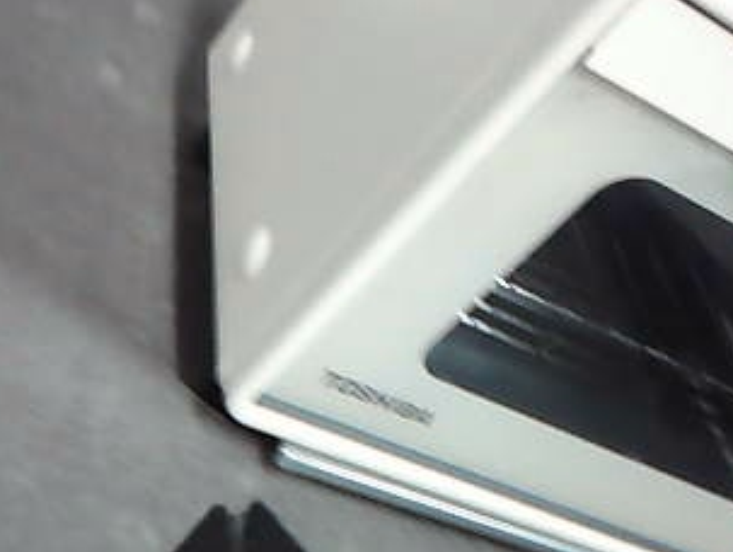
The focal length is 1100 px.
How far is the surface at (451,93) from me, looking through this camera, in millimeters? 287mm
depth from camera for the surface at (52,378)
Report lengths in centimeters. 33.7cm
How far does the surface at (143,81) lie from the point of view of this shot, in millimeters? 493mm
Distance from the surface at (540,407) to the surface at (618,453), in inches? 1.6in
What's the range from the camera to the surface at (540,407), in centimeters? 35.4cm
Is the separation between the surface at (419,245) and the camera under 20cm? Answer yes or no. no
